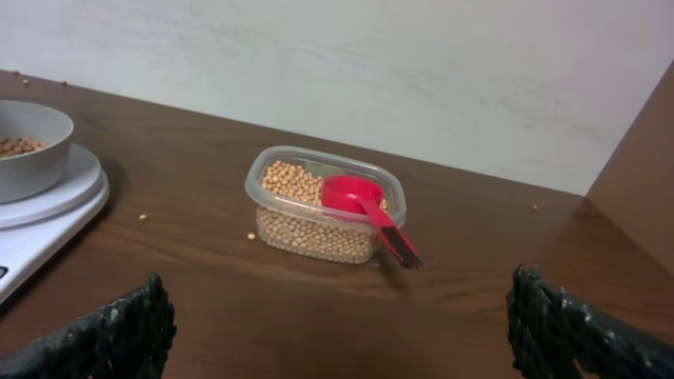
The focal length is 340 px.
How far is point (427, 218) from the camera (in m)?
0.47
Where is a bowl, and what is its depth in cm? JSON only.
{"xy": [32, 170], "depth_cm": 26.2}
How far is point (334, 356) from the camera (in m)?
0.27
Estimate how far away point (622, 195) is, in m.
0.61
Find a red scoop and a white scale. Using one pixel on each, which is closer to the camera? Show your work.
Red scoop: at (344, 200), depth ≈ 32.9 cm
White scale: at (43, 219), depth ≈ 28.4 cm
Comparison: 28.4 < 32.9
Closer to the camera: white scale
